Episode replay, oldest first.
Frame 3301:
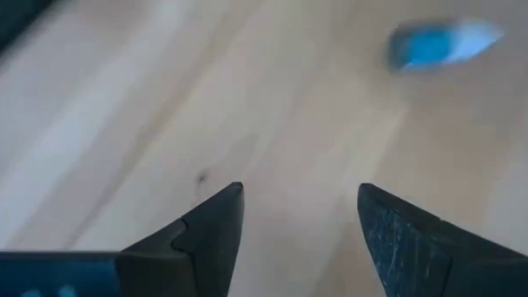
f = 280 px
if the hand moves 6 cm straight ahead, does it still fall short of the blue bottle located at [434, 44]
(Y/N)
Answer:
N
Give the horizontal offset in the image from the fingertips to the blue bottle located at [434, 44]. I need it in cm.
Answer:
I'd say 6.2 cm right.
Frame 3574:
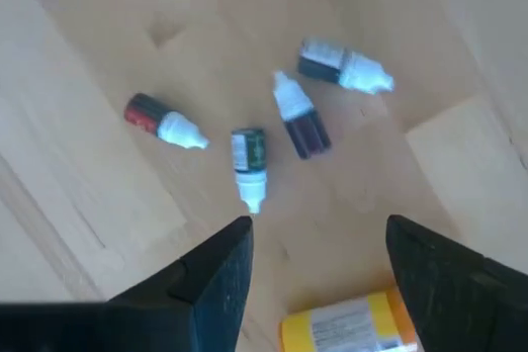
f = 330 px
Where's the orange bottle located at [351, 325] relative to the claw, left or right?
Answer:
Right, judging by the image.
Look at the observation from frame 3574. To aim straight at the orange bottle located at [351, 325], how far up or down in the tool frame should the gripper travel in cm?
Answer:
That's 8.3 cm down, gripper frame.
